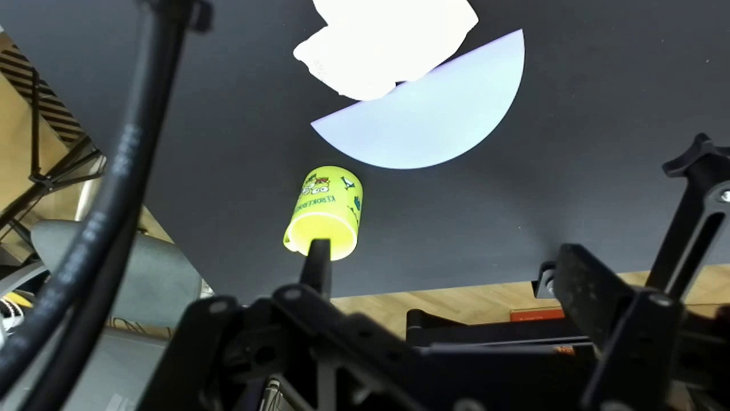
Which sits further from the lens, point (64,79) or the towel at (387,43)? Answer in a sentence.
It's point (64,79).
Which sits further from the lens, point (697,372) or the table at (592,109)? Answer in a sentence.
It's the table at (592,109).
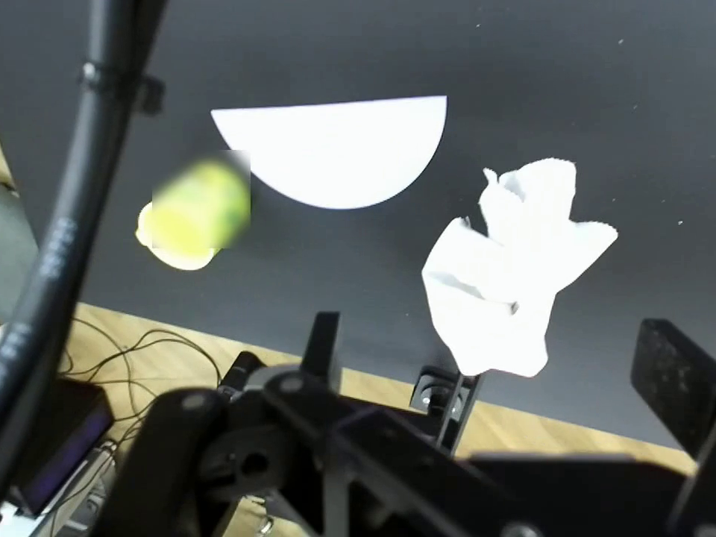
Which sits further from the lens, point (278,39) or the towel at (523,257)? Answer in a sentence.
It's point (278,39).
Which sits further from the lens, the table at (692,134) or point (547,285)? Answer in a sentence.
It's the table at (692,134).
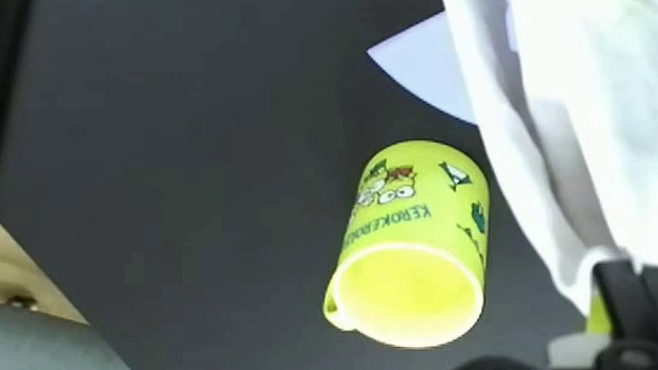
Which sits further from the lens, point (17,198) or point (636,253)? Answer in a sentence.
It's point (17,198).
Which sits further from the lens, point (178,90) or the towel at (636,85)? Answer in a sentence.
It's point (178,90).
